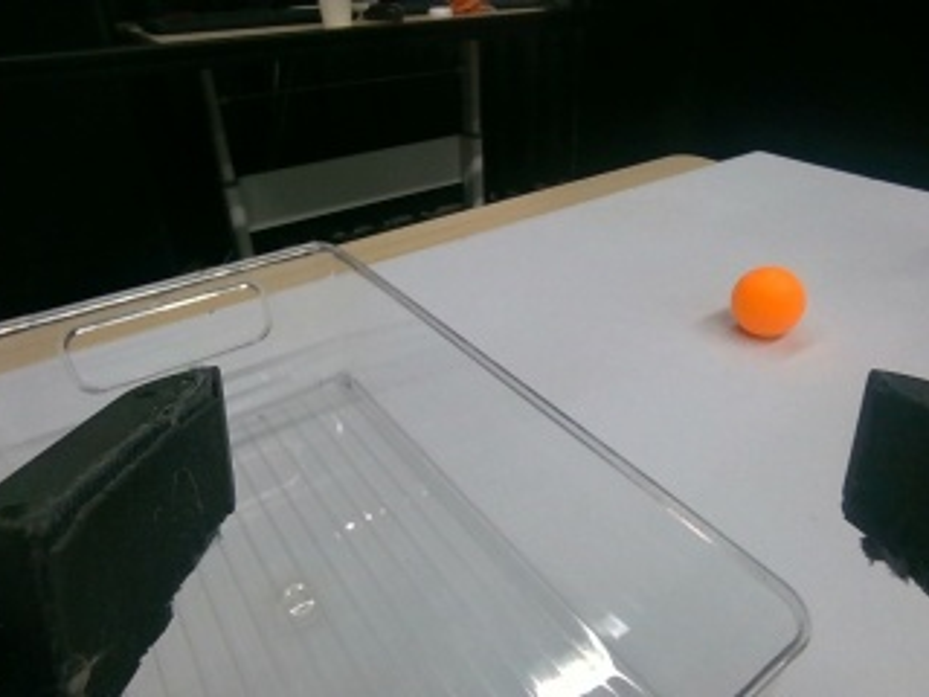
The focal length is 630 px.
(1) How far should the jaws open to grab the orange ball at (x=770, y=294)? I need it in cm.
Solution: Roughly 3.9cm.
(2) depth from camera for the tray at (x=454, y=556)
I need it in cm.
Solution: The tray at (x=454, y=556) sits about 24.5cm away.
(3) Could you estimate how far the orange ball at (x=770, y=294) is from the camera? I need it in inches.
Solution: Depth: 13.9in.
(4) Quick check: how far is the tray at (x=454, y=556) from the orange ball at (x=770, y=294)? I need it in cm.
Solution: The distance is about 23.1cm.
